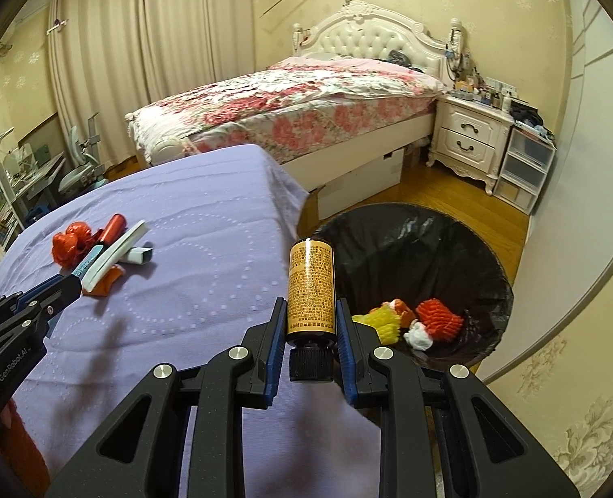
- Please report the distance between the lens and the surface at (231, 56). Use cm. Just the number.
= 231.7
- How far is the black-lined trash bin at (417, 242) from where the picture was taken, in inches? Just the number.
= 14.3
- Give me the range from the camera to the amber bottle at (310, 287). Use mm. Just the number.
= 114
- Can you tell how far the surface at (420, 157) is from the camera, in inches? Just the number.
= 64.9
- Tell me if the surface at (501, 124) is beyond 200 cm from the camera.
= no
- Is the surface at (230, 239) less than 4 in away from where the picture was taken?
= no
